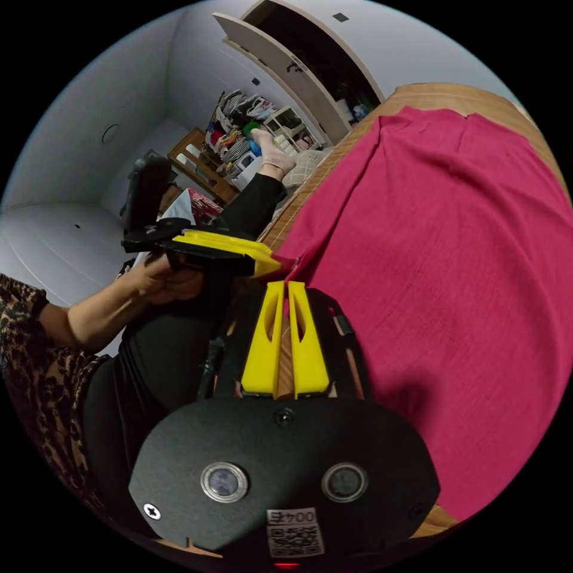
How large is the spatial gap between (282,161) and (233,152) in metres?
2.071

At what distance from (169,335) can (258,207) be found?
0.443 m

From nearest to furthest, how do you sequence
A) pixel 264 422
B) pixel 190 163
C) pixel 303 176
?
1. pixel 264 422
2. pixel 303 176
3. pixel 190 163

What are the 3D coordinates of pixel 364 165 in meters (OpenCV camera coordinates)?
(0.143, -0.229, 0.235)

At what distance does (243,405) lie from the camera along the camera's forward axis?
4.7cm

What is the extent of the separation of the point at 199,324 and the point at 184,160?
486.9cm

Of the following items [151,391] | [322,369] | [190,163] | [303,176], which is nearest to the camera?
[322,369]

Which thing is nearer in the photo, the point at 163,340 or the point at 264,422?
the point at 264,422

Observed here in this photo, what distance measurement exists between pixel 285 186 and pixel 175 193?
13.572 ft

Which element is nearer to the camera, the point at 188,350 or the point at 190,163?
the point at 188,350

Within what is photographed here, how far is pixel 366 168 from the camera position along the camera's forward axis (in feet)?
0.770

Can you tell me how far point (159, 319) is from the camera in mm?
237

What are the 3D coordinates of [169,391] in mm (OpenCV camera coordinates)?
(-192, 165, 203)

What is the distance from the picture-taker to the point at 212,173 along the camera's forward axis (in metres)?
3.366

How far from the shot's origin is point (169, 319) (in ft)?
0.793

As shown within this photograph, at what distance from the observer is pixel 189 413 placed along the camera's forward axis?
0.138 feet

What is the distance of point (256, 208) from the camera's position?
48.9cm

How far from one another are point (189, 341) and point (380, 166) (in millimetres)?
444

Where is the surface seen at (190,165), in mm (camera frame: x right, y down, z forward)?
(-2441, -3174, 3121)

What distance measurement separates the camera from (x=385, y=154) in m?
0.212

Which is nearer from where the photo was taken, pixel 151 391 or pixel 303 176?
pixel 151 391

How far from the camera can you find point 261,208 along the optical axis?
0.497m

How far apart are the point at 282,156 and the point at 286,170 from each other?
0.209ft
